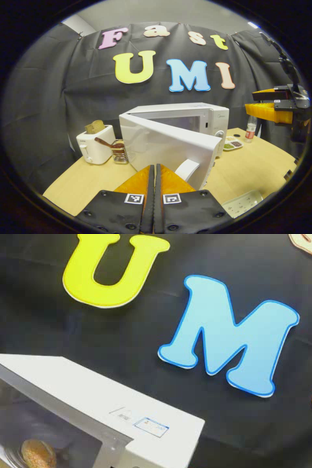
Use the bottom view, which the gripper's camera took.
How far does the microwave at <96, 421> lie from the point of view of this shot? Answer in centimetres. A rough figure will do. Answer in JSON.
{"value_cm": 30}

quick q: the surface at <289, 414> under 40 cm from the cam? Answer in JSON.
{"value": false}

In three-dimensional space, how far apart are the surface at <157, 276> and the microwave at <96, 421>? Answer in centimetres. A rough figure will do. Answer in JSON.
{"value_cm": 58}

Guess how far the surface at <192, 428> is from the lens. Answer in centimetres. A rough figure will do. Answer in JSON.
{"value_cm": 41}

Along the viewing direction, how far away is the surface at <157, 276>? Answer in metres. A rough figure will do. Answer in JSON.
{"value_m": 0.74}

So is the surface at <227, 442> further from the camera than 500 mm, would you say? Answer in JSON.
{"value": true}

